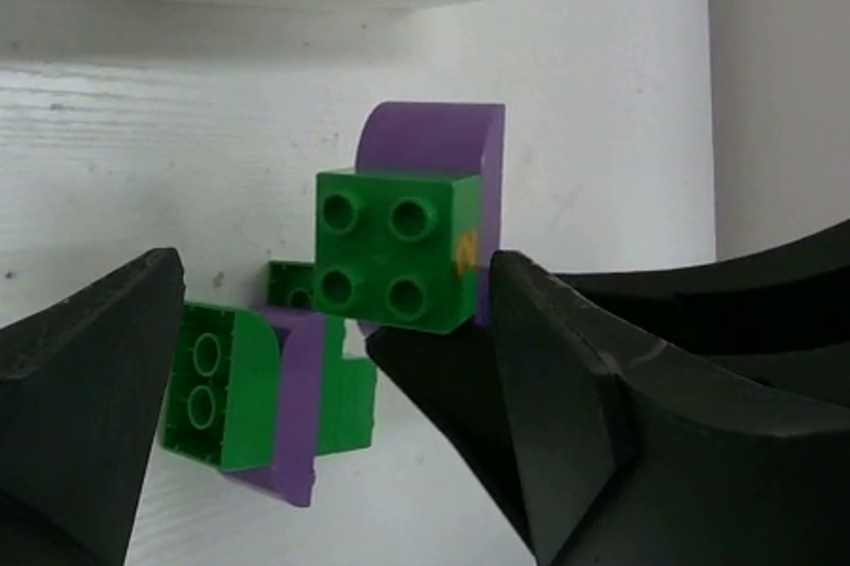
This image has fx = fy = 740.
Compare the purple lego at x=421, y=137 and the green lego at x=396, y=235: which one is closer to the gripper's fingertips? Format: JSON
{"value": "green lego"}
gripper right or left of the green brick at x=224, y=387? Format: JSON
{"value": "right"}
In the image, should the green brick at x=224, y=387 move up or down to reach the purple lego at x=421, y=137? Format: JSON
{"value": "up"}
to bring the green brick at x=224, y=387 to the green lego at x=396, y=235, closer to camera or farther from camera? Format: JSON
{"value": "closer"}
